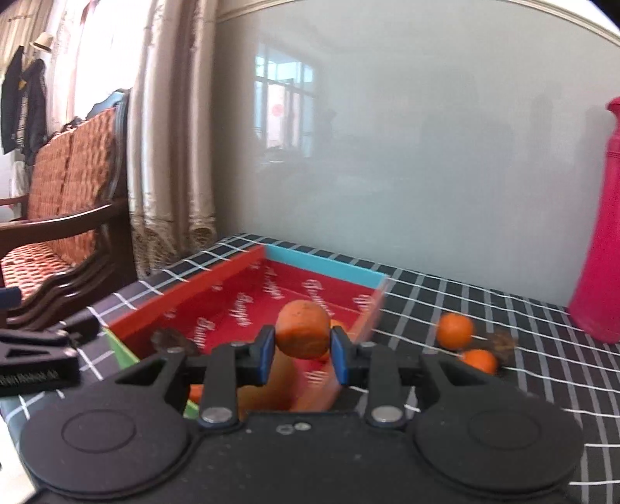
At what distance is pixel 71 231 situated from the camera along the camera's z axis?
49.1cm

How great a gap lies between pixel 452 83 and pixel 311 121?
0.275 meters

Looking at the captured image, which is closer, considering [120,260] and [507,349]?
[507,349]

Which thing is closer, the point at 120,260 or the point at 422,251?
the point at 422,251

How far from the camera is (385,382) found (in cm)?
6.9

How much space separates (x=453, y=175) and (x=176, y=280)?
0.472m

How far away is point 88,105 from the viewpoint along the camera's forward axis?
1053mm

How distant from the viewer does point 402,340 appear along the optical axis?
303mm

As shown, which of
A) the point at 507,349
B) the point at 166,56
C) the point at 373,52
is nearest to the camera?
the point at 507,349

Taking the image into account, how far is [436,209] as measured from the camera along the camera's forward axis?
1.491 feet

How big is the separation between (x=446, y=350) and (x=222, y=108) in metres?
0.657

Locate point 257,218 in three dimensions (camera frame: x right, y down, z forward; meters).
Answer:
(-0.105, -0.104, 0.642)

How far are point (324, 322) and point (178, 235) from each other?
57.9 cm

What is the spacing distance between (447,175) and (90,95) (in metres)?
1.685

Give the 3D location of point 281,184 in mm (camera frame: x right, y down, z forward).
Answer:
(-47, -166, 585)

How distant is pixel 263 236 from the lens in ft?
2.127

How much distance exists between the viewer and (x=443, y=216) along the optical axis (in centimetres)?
45.2

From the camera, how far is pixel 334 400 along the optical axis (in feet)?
0.737

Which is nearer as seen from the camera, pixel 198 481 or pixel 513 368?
pixel 198 481

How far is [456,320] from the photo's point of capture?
0.904 ft

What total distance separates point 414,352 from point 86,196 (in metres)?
0.903

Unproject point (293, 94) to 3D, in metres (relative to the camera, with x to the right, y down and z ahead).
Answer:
(-0.022, -0.338, 0.506)

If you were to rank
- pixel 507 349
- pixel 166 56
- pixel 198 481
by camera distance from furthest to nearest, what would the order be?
pixel 166 56, pixel 507 349, pixel 198 481
